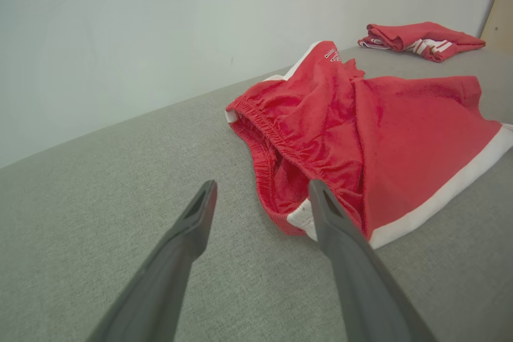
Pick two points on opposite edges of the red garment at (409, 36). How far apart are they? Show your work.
Real size ≈ 21.0 cm
Opposite edges: (367, 28), (471, 49)
Apparent size = √((471 - 367)² + (49 - 28)²) = 106 px
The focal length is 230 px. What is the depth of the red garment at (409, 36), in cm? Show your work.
Distance = focal length × real size / apparent size = 230 × 21.0 / 106 = 45.6 cm
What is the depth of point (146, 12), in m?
0.451
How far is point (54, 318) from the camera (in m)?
0.164
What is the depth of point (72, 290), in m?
0.178
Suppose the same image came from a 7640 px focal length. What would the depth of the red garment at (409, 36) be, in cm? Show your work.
Distance = focal length × real size / apparent size = 7640 × 21.0 / 106 = 1513.6 cm
